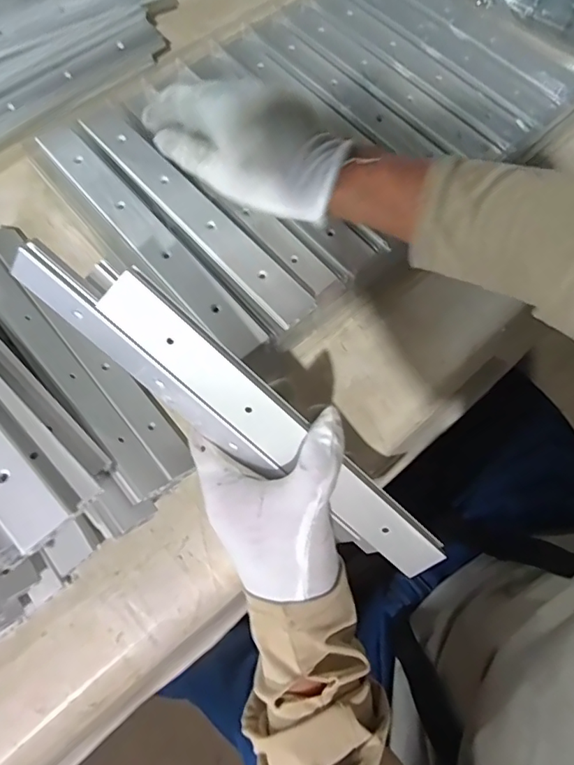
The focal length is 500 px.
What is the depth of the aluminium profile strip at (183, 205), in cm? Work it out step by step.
Edges: (94, 112), (300, 315)
Physical span ~ 22.9 cm
Apparent span = sqrt((300 - 94)**2 + (315 - 112)**2) = 289 px
Distance from the camera = focal length * physical span / apparent span = 500 * 22.9 / 289 = 39.6 cm
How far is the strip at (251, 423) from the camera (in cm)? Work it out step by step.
Edges: (102, 295), (427, 570)
Physical span ~ 25.6 cm
Apparent span = sqrt((427 - 102)**2 + (570 - 295)**2) = 426 px
Distance from the camera = focal length * physical span / apparent span = 500 * 25.6 / 426 = 30.0 cm
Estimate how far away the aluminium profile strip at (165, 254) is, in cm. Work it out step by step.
Edges: (42, 134), (247, 353)
Physical span ~ 23.5 cm
Apparent span = sqrt((247 - 42)**2 + (353 - 134)**2) = 300 px
Distance from the camera = focal length * physical span / apparent span = 500 * 23.5 / 300 = 39.2 cm
